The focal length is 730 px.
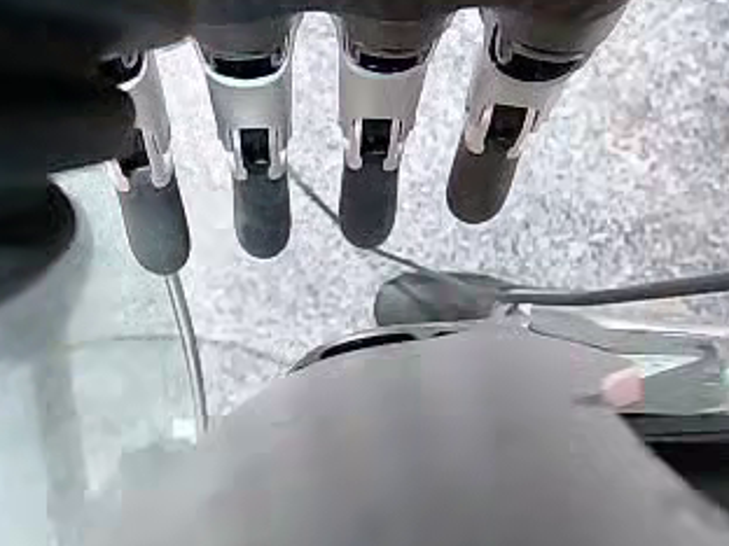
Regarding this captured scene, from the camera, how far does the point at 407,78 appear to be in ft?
0.493

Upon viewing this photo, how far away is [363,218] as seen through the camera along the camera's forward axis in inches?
8.03

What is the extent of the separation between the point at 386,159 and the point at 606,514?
0.099 meters

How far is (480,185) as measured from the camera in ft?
0.586

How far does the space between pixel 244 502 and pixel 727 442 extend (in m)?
0.064

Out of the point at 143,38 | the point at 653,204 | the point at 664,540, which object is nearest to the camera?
the point at 143,38

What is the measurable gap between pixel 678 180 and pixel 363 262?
25.9 cm

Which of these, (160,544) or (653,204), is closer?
(160,544)

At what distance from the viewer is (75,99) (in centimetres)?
6.2

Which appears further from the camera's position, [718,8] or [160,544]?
[718,8]

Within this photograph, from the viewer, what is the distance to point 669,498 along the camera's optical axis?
11.4 cm

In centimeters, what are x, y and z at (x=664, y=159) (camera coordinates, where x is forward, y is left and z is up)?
(64.2, -23.7, 8.5)

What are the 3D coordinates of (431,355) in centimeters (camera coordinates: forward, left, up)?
(13.1, -1.2, -1.5)

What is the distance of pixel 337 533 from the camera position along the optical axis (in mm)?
78

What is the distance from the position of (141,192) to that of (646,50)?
574mm

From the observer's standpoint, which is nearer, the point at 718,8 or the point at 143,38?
the point at 143,38

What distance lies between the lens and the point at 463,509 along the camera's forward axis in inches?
3.19

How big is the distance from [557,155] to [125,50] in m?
0.614

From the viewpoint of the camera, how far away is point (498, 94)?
0.488 ft

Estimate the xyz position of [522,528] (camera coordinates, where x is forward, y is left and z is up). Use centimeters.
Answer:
(10.7, -2.3, -3.8)

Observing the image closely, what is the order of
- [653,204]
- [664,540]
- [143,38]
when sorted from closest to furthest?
[143,38] → [664,540] → [653,204]

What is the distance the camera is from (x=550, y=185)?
25.69 inches
